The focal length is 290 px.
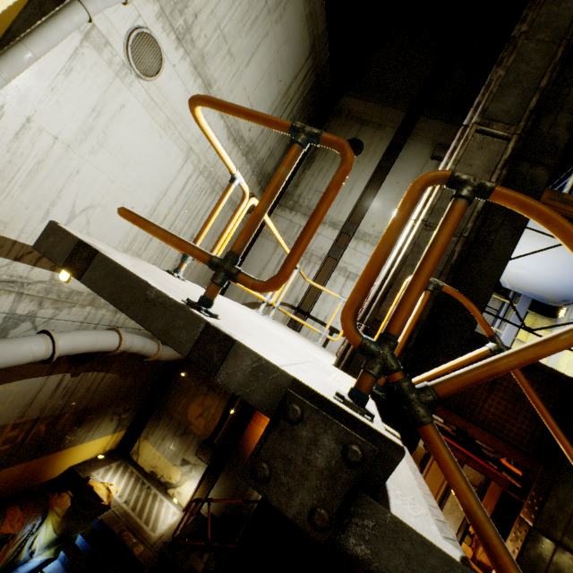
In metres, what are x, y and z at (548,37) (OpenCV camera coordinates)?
(3.50, -3.33, 3.83)

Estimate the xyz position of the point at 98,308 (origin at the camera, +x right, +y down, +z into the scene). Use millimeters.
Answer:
(-4741, 554, 7242)

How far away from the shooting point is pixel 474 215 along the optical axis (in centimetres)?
346

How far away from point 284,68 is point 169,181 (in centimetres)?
542

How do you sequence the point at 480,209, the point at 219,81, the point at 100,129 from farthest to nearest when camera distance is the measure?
the point at 219,81
the point at 100,129
the point at 480,209

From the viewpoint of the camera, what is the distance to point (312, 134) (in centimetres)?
177

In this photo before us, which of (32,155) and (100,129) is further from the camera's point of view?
(100,129)

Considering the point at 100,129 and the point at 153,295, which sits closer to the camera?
the point at 153,295

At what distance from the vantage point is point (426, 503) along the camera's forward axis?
4.72ft

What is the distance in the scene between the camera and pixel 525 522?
306 cm

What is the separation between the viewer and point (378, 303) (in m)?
3.49

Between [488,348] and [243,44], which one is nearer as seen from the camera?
[488,348]

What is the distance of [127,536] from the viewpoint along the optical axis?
791cm

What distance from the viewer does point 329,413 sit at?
1.27m

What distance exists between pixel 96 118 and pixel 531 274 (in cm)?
877

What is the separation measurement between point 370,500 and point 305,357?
132cm

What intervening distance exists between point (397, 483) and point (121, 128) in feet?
23.4

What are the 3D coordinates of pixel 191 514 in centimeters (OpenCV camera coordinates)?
(-268, 639, 804)

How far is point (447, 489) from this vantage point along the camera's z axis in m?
6.19

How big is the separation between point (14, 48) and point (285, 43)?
24.1 feet

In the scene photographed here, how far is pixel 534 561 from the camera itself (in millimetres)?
2910

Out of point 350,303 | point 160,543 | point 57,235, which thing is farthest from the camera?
point 160,543

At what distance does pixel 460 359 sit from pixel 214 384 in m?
9.43
